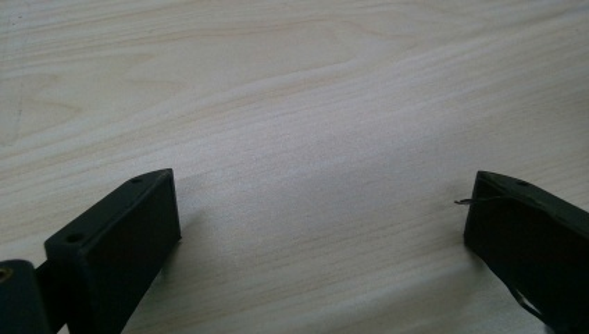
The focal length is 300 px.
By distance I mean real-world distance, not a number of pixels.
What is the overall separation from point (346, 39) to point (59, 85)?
0.127 meters

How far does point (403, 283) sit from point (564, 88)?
0.113 meters

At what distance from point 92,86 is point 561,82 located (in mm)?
200

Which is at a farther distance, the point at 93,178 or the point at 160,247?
the point at 93,178

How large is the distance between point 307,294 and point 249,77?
0.089m

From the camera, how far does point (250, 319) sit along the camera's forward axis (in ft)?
0.285

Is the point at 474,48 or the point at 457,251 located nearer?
the point at 457,251

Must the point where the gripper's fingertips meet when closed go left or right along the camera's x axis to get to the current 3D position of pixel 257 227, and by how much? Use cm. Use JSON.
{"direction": "left", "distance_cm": 2.2}

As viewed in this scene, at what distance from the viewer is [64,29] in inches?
5.62

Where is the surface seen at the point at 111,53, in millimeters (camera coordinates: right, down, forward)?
(-83, -51, 135)

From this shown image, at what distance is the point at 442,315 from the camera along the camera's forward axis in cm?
8.7

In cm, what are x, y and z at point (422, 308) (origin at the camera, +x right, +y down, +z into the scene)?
(3.8, 4.1, 8.8)

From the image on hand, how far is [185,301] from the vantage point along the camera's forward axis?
0.089 m

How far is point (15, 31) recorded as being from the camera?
14.2 cm

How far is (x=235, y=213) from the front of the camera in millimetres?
101

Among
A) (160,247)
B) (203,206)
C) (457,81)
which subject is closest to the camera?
(160,247)

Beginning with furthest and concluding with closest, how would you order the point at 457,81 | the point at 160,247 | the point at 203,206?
the point at 457,81
the point at 203,206
the point at 160,247

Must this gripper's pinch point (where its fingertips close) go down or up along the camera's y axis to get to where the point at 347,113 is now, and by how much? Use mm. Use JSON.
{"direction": "up", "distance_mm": 29}

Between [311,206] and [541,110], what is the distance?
10.3 cm

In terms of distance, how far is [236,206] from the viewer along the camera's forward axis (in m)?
0.102

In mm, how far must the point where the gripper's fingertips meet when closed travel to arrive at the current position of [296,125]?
25

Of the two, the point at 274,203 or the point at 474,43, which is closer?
the point at 274,203

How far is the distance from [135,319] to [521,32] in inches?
7.77

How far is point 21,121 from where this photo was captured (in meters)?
0.118

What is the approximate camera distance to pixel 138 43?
13.8 cm

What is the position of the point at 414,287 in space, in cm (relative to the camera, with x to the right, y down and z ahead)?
(3.6, 3.6, 9.1)

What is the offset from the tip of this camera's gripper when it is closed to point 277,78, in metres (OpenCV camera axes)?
(-0.017, -0.045, 0.015)
